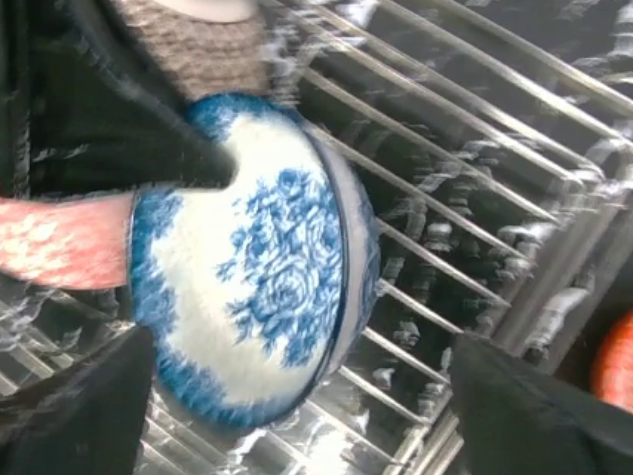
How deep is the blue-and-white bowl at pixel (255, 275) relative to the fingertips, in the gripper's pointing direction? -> ~6.4 centimetres
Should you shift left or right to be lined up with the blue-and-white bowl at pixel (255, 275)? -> Left
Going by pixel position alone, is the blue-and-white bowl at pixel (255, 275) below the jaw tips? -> No
